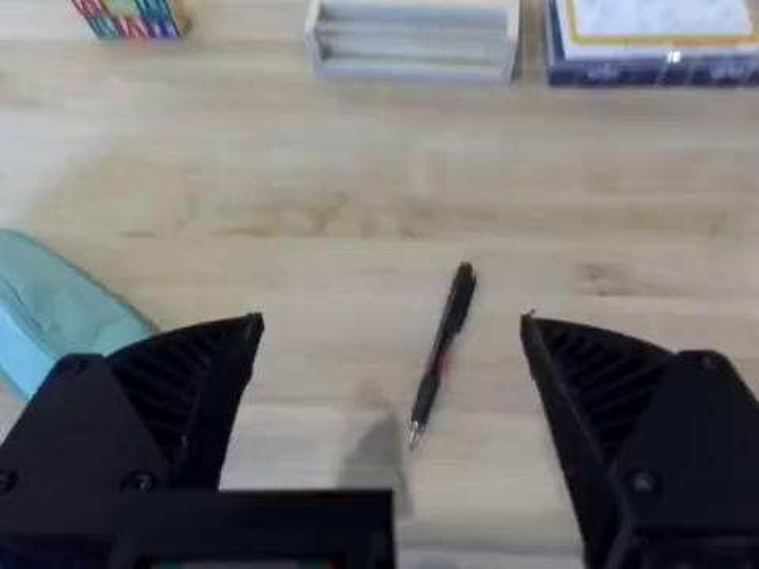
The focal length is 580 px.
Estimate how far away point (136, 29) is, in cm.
56.8
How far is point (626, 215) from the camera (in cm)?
46.8
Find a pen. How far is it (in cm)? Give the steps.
Pixel: (462, 290)
Endpoints: (410, 449), (471, 264)
Apparent span = √((471 - 410)² + (449 - 264)²) = 195 px
Actual span ≈ 14.3 cm
Depth = focal length · actual span / apparent span = 580 · 14.3 / 195 = 42.5 cm
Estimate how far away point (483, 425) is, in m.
0.401
